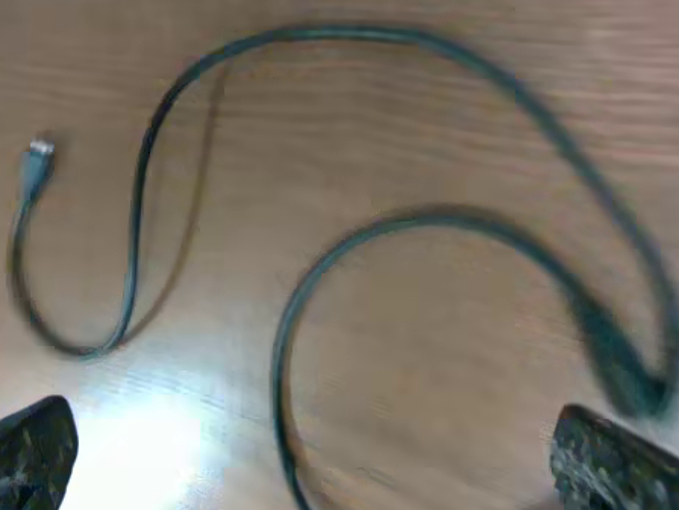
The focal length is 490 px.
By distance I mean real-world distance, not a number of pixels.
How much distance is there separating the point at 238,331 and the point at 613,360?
0.171 m

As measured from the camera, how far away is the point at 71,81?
31.4 cm

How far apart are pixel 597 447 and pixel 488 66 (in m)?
0.167

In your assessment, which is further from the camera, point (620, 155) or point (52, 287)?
point (52, 287)

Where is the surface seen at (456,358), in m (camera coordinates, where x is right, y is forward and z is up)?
(0.050, 0.213, -0.044)

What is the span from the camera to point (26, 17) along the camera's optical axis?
334 mm

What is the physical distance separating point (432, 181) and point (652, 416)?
0.401ft

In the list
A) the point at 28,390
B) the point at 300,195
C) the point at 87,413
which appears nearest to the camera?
the point at 300,195

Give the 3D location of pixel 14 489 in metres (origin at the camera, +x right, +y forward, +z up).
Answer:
(-0.052, 0.075, -0.037)

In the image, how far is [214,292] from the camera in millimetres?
265

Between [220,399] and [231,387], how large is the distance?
10 millimetres

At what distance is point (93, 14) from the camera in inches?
12.06

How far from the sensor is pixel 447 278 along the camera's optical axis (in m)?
0.214

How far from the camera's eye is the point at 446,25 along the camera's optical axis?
0.706 ft

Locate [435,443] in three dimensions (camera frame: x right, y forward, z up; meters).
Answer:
(0.042, 0.216, -0.082)

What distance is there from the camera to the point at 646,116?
18.5 cm

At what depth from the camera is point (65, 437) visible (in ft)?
0.297

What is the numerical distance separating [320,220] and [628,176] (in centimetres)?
12.9

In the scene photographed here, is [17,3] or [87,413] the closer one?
[87,413]

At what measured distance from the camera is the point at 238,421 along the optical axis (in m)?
0.258

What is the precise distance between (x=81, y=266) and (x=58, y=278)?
0.024 metres

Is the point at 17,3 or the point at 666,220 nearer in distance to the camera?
the point at 666,220

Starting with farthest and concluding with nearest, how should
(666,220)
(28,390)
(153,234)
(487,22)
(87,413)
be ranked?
(28,390) > (87,413) > (153,234) > (487,22) > (666,220)
